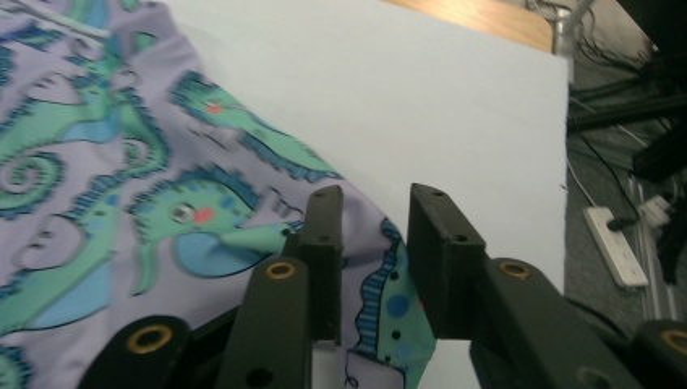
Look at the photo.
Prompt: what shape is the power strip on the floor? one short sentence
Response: It's a long, narrow rectangle.

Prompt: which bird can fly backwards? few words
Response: The hummingbird

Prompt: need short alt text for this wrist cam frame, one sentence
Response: Black gripper jaws near the edge of a seahorse-print fabric on a white surface.

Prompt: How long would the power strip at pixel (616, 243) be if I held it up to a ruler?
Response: About 20.2 centimetres

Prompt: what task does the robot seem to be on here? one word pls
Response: Folding

